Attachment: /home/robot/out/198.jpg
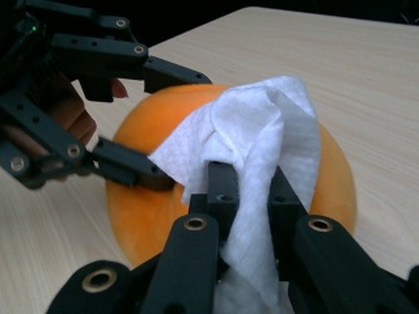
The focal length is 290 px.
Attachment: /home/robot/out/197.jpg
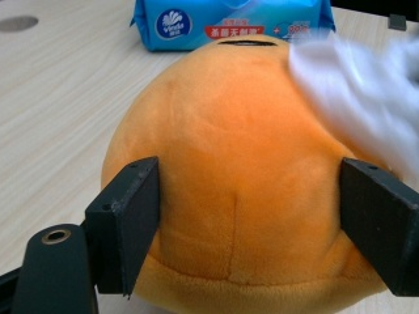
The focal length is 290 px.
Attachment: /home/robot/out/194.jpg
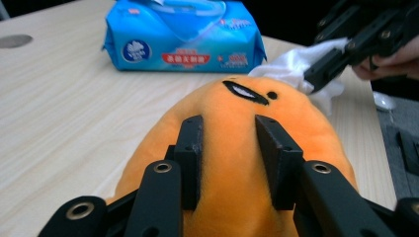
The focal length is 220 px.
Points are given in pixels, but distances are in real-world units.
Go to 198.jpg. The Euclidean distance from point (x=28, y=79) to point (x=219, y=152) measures 12cm.
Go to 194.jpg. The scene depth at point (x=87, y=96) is 25cm.
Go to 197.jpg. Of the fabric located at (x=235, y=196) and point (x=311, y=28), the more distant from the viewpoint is point (x=311, y=28).
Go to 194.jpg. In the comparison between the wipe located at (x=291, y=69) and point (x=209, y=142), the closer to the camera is point (x=209, y=142).
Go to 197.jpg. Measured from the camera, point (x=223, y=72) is 9cm away.
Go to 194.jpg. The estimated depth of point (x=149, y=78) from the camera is 28cm.
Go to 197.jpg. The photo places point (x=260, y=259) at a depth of 8cm.
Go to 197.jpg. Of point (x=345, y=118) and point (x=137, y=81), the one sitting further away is point (x=137, y=81).
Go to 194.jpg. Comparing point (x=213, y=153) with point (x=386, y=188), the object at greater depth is point (x=386, y=188).
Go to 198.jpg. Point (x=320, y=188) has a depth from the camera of 11cm.
